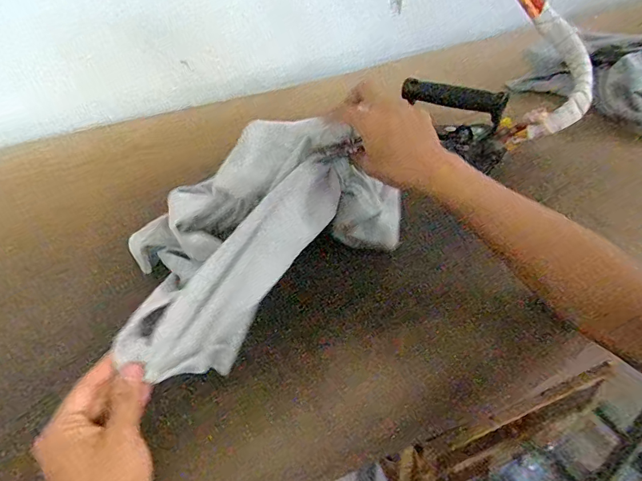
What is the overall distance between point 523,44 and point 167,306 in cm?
71.1

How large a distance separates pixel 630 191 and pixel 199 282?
61.6cm

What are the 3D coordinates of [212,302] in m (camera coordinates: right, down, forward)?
(-0.101, 0.058, 0.401)

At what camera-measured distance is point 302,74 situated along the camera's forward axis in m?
1.061

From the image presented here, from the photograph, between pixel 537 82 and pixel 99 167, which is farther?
pixel 99 167

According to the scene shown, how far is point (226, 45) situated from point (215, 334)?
0.834m

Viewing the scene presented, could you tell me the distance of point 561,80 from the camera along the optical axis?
0.745 meters

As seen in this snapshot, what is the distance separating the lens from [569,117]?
58.5 cm

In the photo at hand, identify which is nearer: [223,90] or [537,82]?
[537,82]

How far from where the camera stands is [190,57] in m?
1.028

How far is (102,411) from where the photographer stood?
334mm

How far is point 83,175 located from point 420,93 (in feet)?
2.449

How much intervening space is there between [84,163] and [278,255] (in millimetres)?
738

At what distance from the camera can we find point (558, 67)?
2.340 feet

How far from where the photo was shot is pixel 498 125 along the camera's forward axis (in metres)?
0.621

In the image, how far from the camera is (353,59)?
101.8 cm

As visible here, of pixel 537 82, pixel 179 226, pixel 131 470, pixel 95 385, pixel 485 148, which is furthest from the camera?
pixel 537 82

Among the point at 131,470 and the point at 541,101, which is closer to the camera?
the point at 131,470

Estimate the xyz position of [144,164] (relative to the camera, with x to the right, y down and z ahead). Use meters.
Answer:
(-0.403, -0.174, 0.984)

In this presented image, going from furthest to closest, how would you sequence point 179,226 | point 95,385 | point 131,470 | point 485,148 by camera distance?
point 485,148 → point 179,226 → point 95,385 → point 131,470

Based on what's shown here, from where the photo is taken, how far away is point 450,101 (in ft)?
2.103

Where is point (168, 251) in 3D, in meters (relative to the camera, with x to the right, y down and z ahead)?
(-0.187, 0.013, 0.530)

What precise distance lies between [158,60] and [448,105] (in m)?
0.734
